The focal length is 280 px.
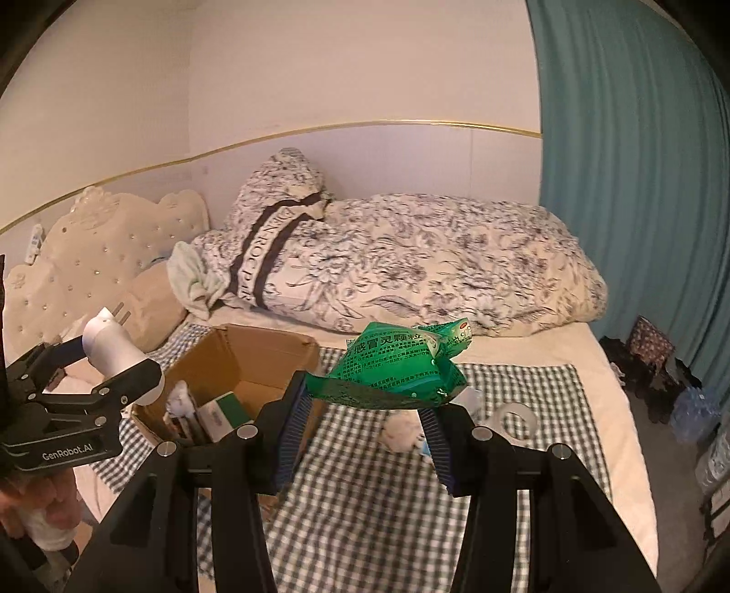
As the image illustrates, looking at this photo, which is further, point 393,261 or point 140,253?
point 140,253

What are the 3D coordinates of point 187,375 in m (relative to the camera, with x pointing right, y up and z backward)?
(-0.318, -0.123, -0.424)

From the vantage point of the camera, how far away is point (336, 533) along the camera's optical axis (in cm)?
28.9

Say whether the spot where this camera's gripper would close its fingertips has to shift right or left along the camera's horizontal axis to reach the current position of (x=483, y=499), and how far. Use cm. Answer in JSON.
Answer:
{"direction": "right", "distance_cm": 2.5}

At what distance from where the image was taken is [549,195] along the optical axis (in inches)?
41.15

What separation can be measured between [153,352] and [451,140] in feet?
4.55

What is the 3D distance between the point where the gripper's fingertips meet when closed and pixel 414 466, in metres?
0.34

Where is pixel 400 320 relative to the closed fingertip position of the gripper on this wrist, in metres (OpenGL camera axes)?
(0.082, 0.003, -0.524)

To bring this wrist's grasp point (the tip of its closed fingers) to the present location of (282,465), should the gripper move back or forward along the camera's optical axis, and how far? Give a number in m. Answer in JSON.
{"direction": "back", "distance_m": 0.062}

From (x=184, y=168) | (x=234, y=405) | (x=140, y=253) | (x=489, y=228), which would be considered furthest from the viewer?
(x=184, y=168)

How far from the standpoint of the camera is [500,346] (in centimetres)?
61.7

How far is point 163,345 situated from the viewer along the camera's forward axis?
0.67m

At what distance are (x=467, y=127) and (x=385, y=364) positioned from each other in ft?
4.24

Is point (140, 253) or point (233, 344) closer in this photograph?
point (233, 344)

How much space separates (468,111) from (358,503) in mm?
1383

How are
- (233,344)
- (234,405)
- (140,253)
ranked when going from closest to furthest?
(234,405), (233,344), (140,253)

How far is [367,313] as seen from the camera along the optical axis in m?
0.66

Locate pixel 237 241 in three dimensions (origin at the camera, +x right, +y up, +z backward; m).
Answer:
(-0.374, 0.193, -0.756)

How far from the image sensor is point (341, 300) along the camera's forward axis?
671mm

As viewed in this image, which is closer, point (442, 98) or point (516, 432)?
point (516, 432)

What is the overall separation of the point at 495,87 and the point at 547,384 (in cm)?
119.9

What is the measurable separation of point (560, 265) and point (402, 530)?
740mm

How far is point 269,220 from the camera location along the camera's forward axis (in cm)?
74.6

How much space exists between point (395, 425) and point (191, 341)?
1.981ft

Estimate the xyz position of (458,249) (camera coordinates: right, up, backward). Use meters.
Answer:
(0.265, 0.161, -0.757)

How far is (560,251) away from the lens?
2.176 feet

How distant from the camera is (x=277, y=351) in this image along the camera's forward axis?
0.49 m
